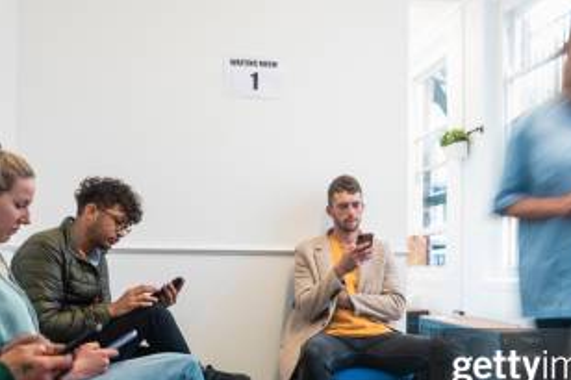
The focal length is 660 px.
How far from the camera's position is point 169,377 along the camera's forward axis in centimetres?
163

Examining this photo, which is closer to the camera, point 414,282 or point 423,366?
point 423,366

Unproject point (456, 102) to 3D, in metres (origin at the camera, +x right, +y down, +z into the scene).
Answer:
(1.45, -0.73, 5.59)

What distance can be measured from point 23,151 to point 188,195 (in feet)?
2.39

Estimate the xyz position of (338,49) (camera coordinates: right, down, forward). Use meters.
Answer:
(0.26, -0.67, 3.24)

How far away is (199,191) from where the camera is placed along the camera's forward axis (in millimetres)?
3104

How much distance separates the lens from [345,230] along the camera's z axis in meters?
2.98

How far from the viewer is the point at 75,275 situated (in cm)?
218

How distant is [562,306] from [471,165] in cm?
354

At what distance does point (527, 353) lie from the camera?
289 cm

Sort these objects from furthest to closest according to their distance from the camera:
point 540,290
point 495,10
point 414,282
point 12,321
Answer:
1. point 414,282
2. point 495,10
3. point 540,290
4. point 12,321

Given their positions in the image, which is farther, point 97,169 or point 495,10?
point 495,10

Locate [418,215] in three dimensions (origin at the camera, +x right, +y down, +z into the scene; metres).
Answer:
(1.37, 0.27, 6.76)

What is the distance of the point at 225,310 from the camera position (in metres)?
3.06

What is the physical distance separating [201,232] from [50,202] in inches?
26.1

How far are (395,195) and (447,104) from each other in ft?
9.61

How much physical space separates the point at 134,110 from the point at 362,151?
3.52ft

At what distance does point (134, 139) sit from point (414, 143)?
438 centimetres

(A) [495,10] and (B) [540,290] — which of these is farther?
(A) [495,10]

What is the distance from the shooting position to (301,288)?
290cm

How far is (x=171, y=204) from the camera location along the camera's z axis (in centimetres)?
308

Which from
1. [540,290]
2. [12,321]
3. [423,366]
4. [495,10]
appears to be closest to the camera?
[12,321]

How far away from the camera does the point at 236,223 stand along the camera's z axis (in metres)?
3.11
